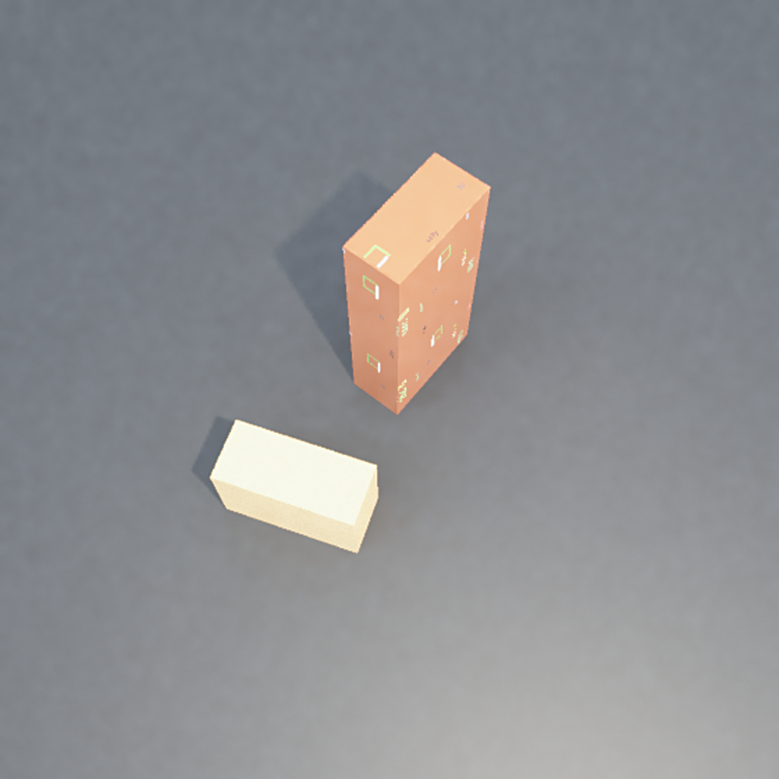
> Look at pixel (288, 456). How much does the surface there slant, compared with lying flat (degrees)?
0°
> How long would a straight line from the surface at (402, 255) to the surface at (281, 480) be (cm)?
13 centimeters
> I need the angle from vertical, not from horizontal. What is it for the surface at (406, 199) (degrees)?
90°
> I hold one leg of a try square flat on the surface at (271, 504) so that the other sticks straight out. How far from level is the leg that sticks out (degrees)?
1°
